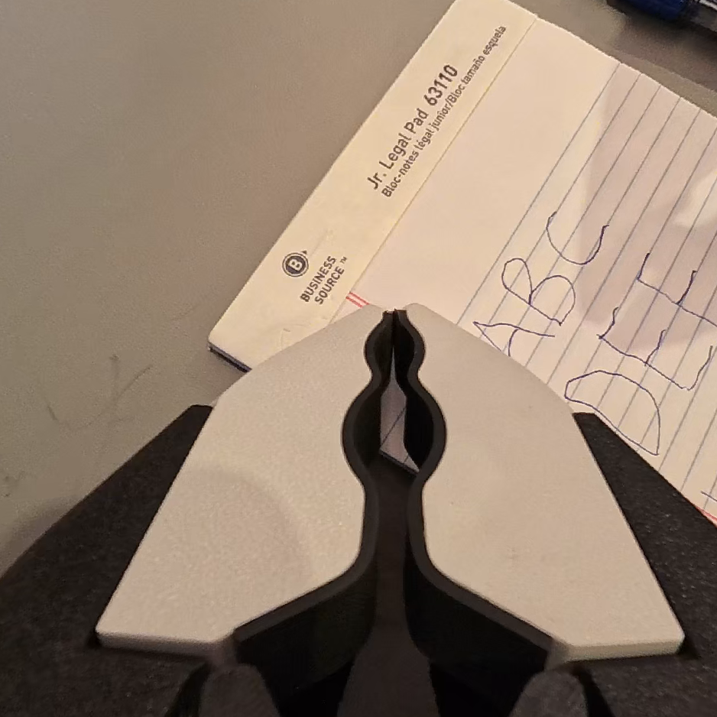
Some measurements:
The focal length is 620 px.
Estimate depth: point <677, 238>. Answer: The depth is 0.156 m.
Depth-wise, how much farther is point <506, 49> than point <184, 520>? Answer: About 0.090 m further away.
What's the distance from my viewpoint to point <4, 154>? Answer: Maybe 0.159 m.
Camera-to-point <565, 37> range? Answer: Somewhere near 0.170 m.
I'm wondering how far point <677, 238> is from point <184, 520>. Answer: Roughly 0.141 m.
What's the distance from my viewpoint to point <589, 691>? Answer: About 0.059 m from the camera.
